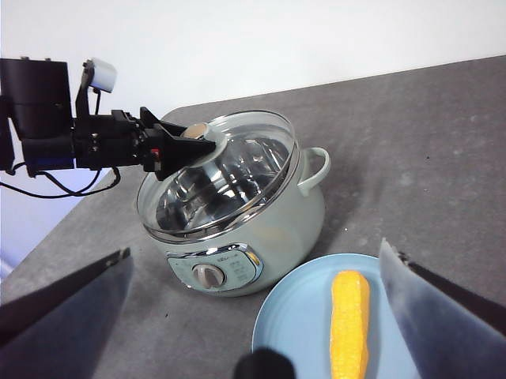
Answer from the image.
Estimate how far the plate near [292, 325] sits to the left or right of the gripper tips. For the plate: 4.1 cm to the right.
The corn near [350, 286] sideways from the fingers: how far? 10.1 cm to the right to line up with the corn.
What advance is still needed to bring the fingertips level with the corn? Looks like 21.3 cm.
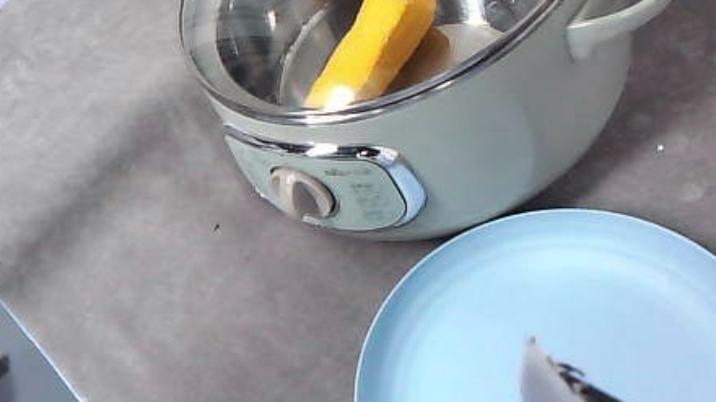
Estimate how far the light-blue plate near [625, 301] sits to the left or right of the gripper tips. For the light-blue plate: 18.1 cm to the right.
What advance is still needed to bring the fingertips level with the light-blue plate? Looks like 22.4 cm.
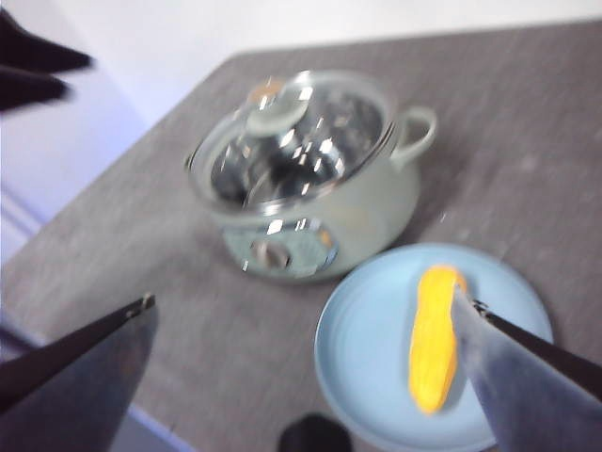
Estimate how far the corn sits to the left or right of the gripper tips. For the corn: 10.5 cm to the right.
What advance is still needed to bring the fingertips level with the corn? Looks like 18.0 cm.
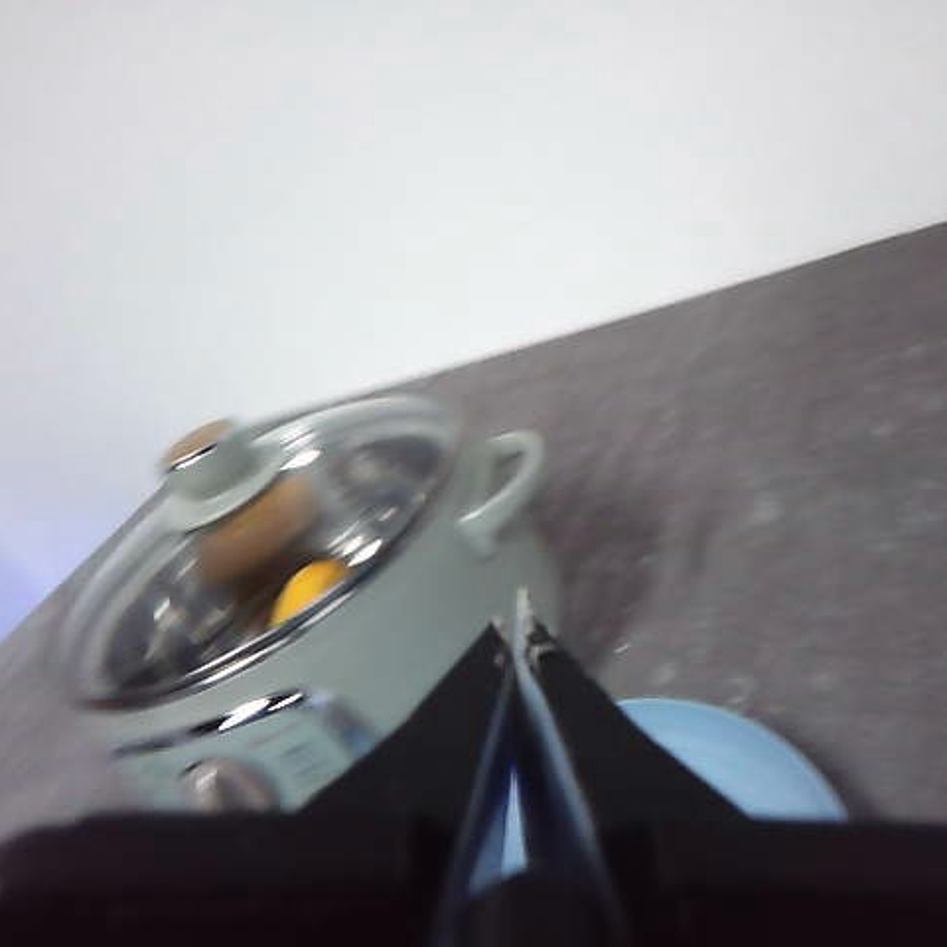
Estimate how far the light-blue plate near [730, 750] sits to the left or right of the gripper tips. For the light-blue plate: 8.9 cm to the right.
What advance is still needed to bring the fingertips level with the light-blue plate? Looks like 18.7 cm.
